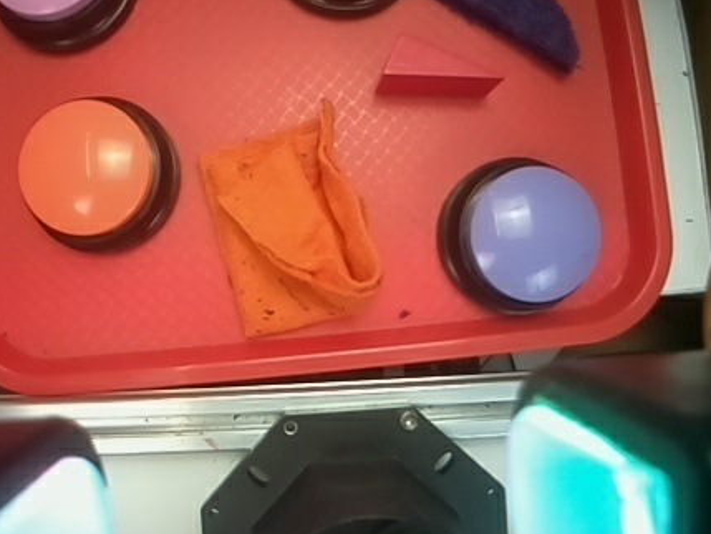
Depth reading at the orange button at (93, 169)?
0.266 meters.
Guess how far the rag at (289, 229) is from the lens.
0.279 meters.
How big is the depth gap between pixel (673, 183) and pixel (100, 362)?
0.044 meters.
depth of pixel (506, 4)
0.308 meters.
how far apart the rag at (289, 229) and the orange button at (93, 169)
0.104 meters.
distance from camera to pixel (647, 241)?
0.318 meters.
